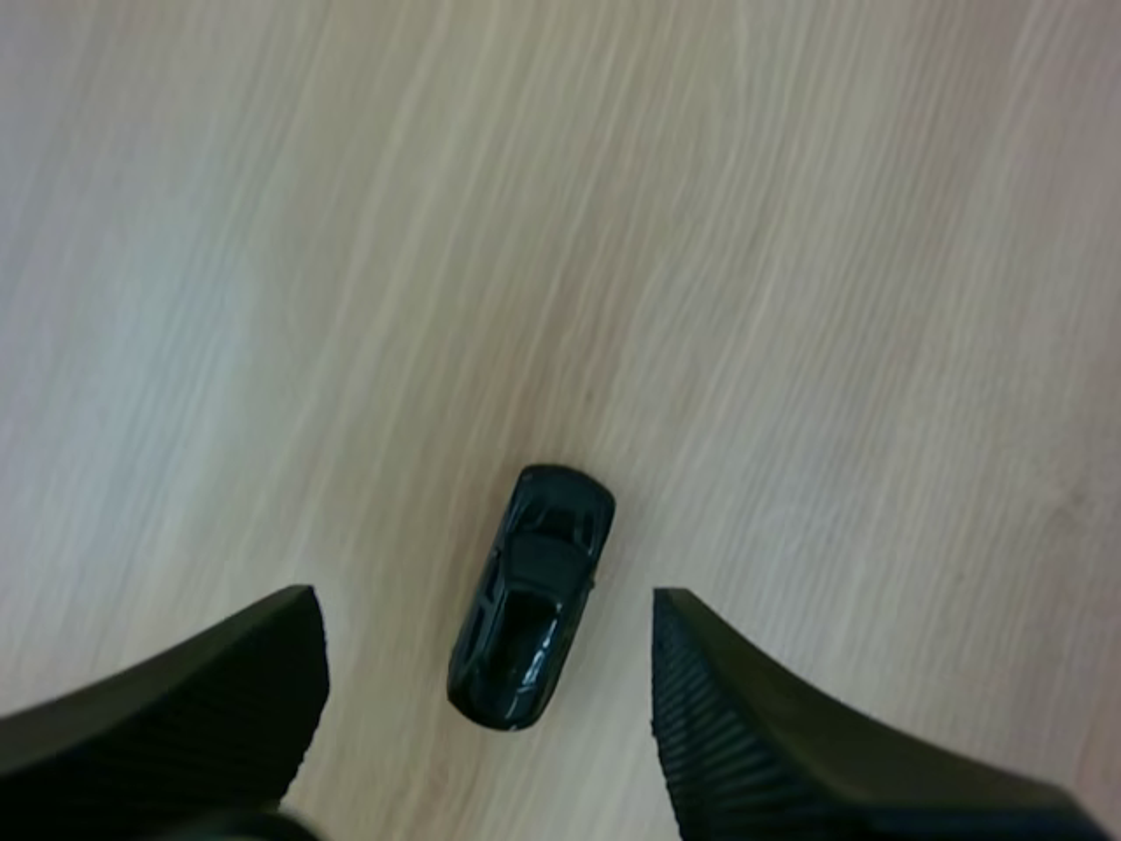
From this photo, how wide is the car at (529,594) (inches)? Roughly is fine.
1 inch
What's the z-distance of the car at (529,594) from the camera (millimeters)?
169 millimeters
